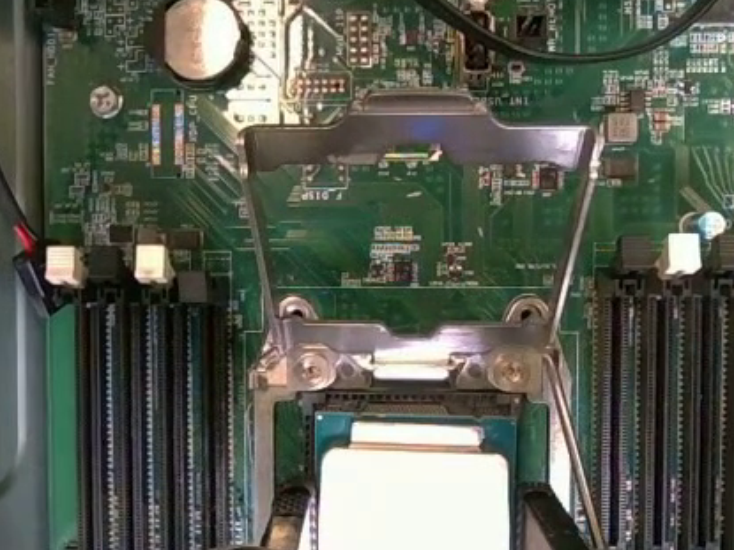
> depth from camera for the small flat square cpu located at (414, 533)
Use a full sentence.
The photo places the small flat square cpu located at (414, 533) at a depth of 151 mm.
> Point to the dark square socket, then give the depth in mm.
(344, 398), 163 mm
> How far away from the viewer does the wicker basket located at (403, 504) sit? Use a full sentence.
I don't see a wicker basket.
